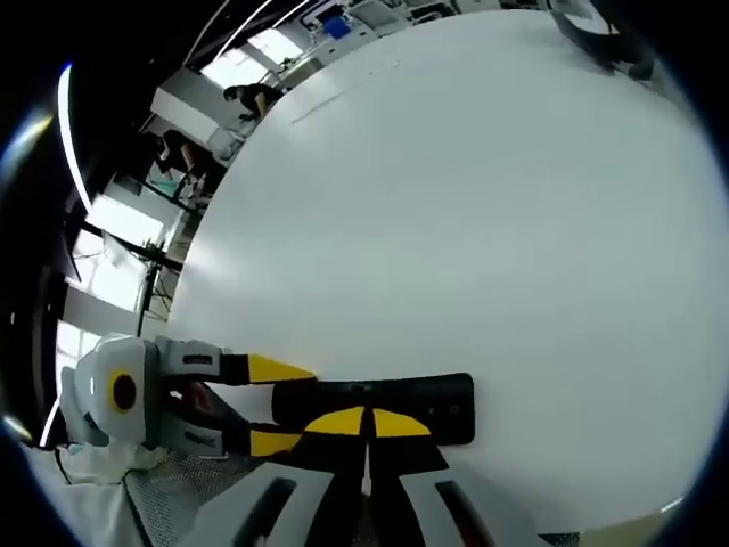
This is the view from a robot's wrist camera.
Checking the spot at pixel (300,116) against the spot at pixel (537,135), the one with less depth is the spot at pixel (537,135).
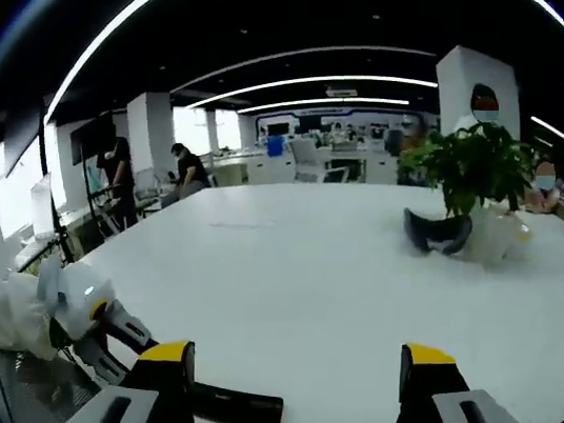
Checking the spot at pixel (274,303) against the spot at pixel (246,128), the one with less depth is the spot at pixel (274,303).
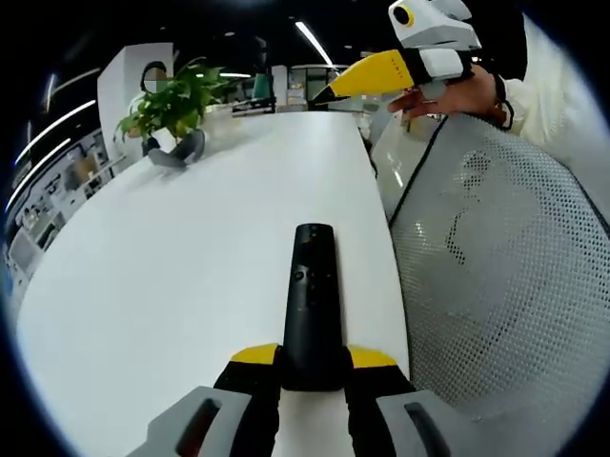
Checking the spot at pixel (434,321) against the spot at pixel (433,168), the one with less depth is the spot at pixel (434,321).
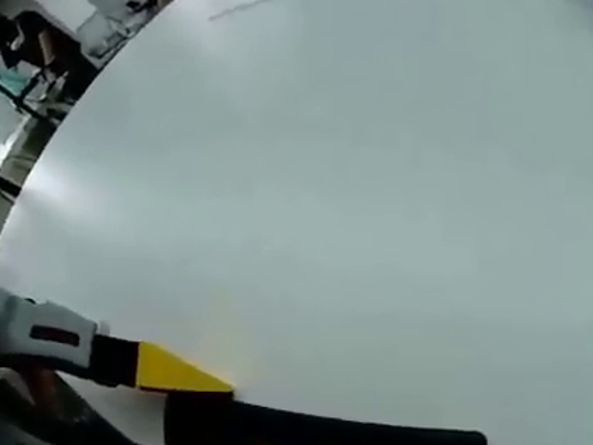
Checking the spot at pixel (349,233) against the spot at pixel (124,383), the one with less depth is the spot at pixel (124,383).
